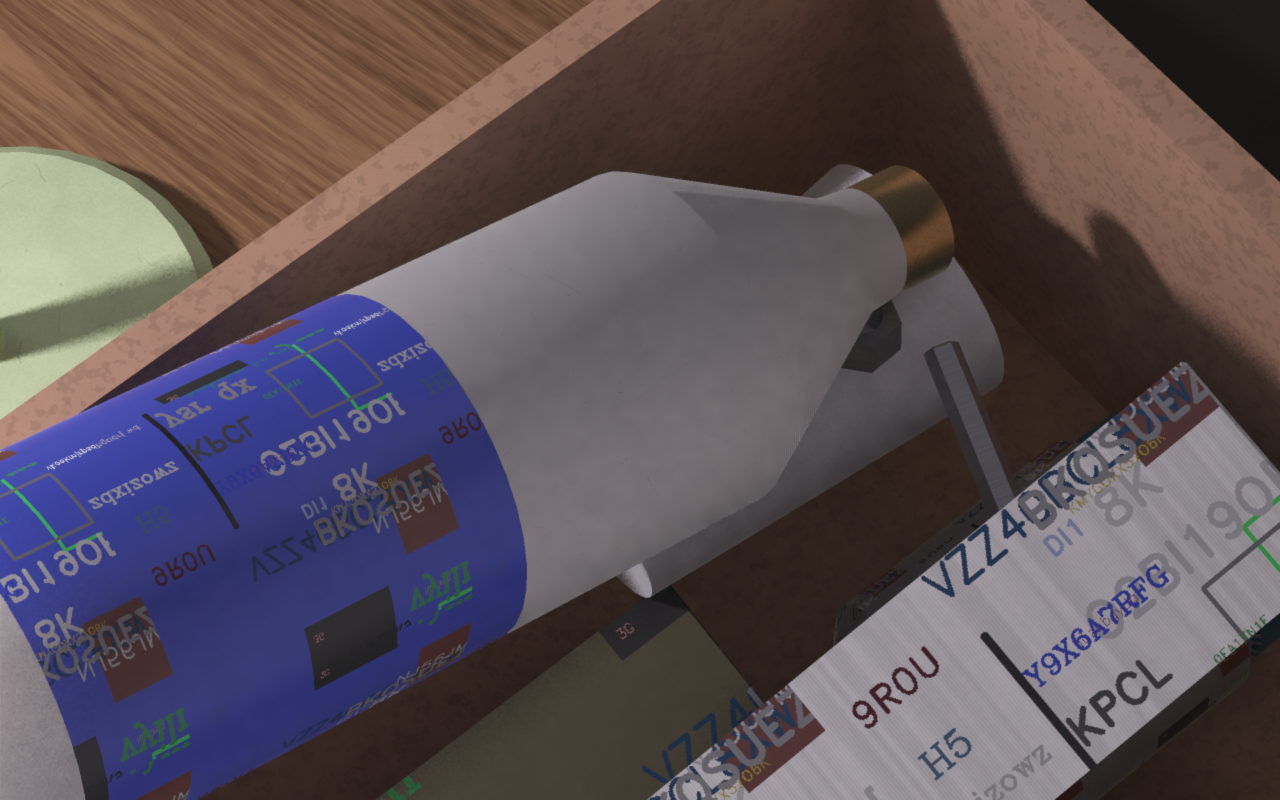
How far does the camera sit from point [200, 559]? Measure in mm. Leave out the unit.
Answer: 727
Please tell me the depth of the bottle @ [419, 469] as seen from the camera. Measure in mm. Leave out the unit.
Answer: 754
What is the Euclidean distance between point [961, 688] and the bottle @ [419, 469]? Measure in mm. Leave out the unit.
Answer: 141
If you measured from the camera, how much farther would point [926, 135] be than point [1251, 448]? Measure in mm. Leave out the unit.
Answer: 288
